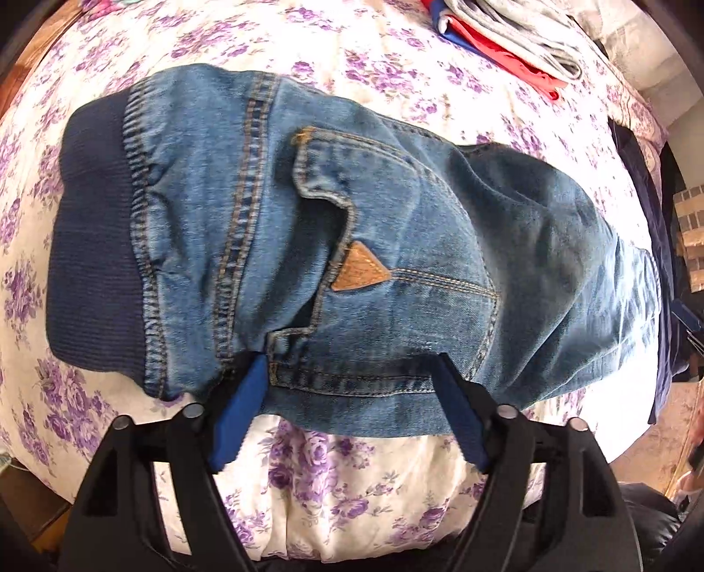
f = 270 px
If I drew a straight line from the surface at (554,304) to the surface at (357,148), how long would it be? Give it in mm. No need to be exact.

128

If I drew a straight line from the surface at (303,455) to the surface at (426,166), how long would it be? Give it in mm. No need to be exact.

155

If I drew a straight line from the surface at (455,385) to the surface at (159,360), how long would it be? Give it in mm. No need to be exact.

105

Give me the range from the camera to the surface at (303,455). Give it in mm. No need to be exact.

120

